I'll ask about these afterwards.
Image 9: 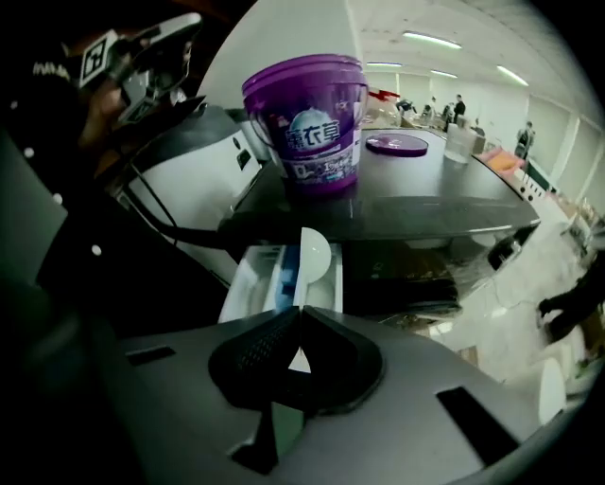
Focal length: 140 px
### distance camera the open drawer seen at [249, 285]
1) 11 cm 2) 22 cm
2) 22 cm

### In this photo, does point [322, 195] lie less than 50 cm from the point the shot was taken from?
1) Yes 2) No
1) Yes

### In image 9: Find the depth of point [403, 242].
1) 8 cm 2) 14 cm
2) 14 cm

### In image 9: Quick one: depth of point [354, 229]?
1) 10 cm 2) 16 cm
2) 16 cm

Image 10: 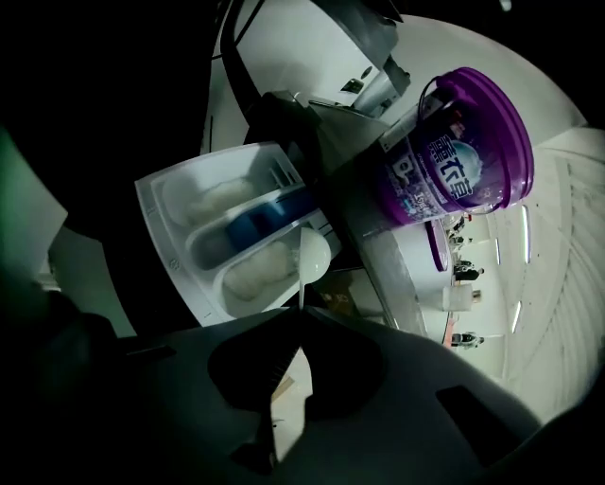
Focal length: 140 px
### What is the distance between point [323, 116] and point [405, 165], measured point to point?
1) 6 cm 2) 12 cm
2) 12 cm

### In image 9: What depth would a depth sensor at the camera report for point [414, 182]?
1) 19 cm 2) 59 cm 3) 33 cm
1) 19 cm

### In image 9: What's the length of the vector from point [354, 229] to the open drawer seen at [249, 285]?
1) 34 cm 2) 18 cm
2) 18 cm

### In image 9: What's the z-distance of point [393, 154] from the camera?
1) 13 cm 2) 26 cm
2) 26 cm

